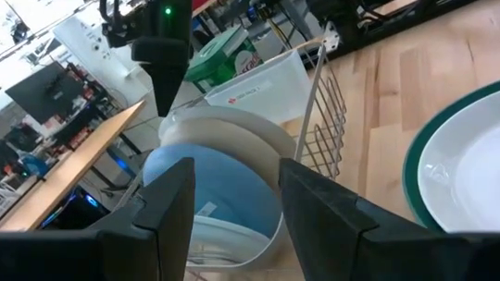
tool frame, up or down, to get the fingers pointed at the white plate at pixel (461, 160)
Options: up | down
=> down
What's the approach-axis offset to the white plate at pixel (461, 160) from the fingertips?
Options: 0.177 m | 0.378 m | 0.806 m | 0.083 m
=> 0.177 m
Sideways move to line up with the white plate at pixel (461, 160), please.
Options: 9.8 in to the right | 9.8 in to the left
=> 9.8 in to the right
